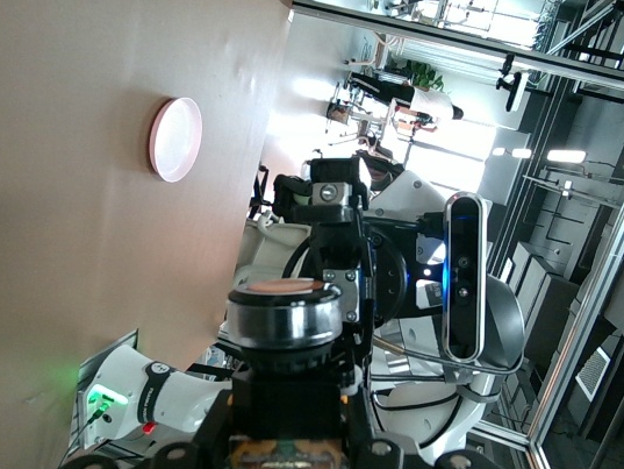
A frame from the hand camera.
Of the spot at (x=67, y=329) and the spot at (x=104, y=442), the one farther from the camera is the spot at (x=104, y=442).
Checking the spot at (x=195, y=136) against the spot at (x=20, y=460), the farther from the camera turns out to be the spot at (x=195, y=136).
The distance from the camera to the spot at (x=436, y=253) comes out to 26.4 centimetres.
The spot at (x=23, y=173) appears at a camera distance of 64.0 centimetres.
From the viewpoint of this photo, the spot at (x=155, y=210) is 100.3 centimetres away.
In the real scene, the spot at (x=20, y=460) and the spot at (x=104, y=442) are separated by 25.0 centimetres, point to point.
